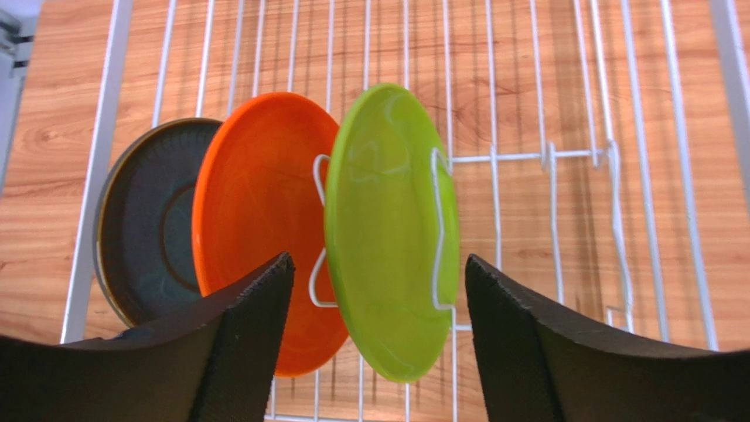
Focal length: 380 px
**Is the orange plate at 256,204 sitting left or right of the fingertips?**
left

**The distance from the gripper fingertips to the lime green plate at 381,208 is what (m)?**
0.033 m

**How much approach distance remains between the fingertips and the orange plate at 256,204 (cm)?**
3.5 cm

